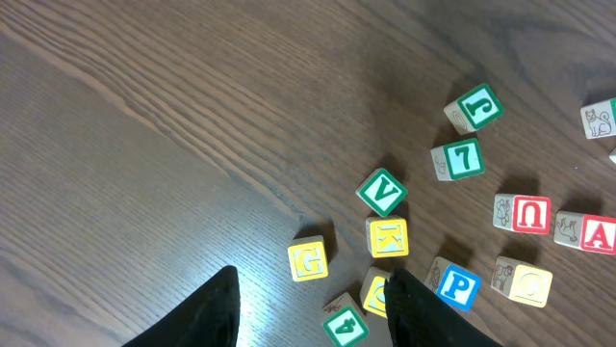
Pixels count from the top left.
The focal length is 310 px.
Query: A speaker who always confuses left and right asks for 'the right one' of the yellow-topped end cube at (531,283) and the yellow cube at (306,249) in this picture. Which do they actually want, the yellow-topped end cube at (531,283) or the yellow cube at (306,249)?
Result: the yellow cube
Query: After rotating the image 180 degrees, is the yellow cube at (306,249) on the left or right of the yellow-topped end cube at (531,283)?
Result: right
